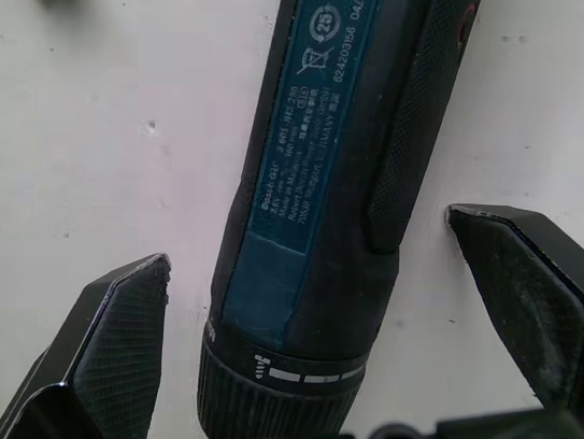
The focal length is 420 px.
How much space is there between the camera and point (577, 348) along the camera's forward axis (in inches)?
2.53

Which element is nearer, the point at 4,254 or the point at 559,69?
the point at 559,69

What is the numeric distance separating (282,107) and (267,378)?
58mm

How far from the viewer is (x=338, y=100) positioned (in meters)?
0.079

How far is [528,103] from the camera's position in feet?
0.332

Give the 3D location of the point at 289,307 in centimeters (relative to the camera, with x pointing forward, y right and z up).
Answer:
(8.6, 0.0, -1.8)

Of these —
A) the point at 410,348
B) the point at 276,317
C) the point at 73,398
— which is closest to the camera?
the point at 73,398

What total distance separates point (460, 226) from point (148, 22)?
95 millimetres

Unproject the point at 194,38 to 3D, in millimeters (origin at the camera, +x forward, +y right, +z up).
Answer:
(109, -26, 47)

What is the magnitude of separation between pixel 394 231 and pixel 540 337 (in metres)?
0.031

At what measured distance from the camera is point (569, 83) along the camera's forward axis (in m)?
0.099

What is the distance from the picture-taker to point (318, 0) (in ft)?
0.254

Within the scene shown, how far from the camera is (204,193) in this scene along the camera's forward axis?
11.9cm

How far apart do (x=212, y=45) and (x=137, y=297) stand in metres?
0.066

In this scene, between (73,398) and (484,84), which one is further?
(484,84)

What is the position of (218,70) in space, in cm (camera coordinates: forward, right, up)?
(11.0, -1.9, 3.9)

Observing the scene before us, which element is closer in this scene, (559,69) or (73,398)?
(73,398)

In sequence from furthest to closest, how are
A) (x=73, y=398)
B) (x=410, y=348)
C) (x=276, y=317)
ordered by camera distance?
1. (x=410, y=348)
2. (x=276, y=317)
3. (x=73, y=398)

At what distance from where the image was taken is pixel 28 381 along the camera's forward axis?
0.061 meters

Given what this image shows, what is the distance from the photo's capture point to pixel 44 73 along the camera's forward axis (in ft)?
0.388

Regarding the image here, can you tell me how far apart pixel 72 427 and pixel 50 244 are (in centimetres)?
8.6

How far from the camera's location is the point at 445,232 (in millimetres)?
109
